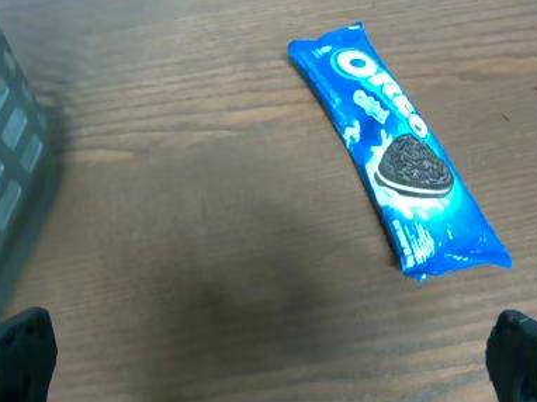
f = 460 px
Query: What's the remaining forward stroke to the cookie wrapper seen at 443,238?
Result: 132 millimeters.
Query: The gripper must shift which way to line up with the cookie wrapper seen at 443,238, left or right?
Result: Right.
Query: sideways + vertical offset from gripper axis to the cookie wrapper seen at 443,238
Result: 94 millimeters to the right, 65 millimeters down.
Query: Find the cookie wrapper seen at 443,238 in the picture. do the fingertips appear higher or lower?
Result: Lower.
